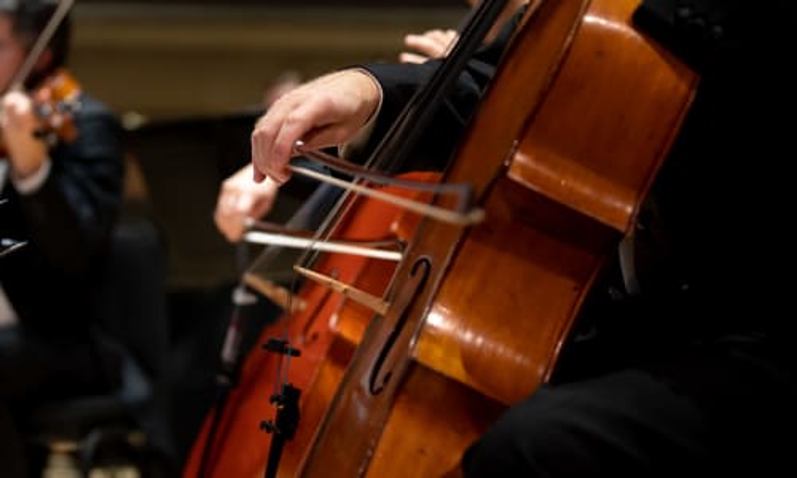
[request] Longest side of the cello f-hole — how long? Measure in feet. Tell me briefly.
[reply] I'd guess 0.4 feet.
